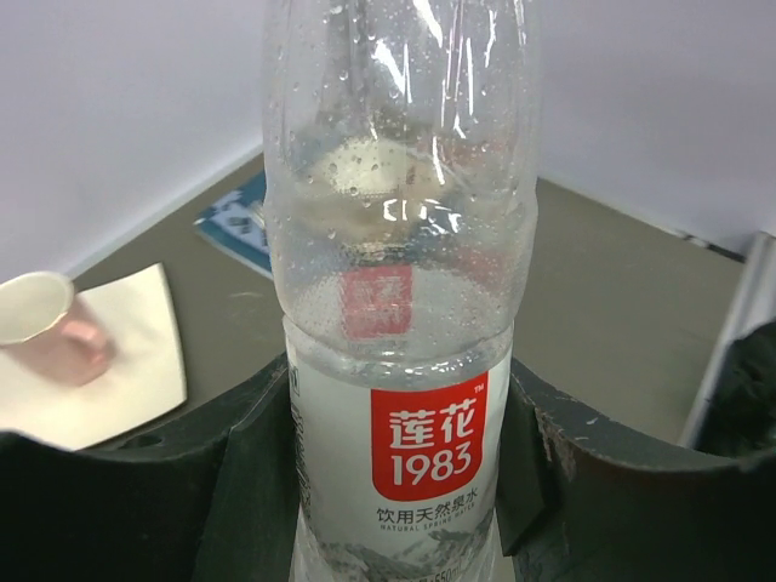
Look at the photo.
The arm's lateral step to align the jaws with the labelled bottle is 0.003m to the right.
The label at 397,466 sits 0.061m from the gripper's fingertips.
